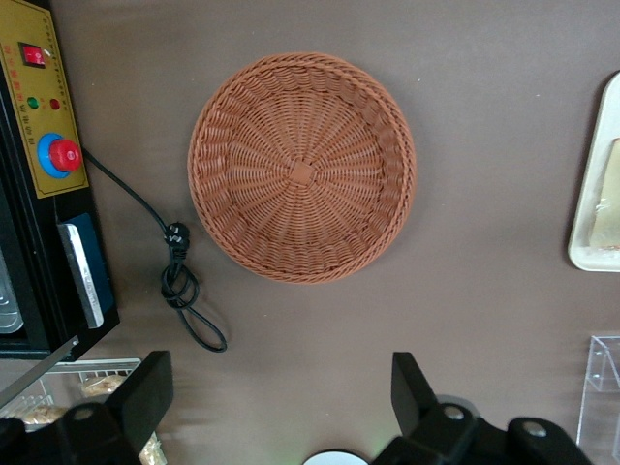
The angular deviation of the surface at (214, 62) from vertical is 90 deg.
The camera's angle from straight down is 18 deg.
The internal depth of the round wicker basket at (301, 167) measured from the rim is 1.8 in.
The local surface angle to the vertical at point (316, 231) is 89 deg.
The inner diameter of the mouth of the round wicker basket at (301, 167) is 10.8 in.
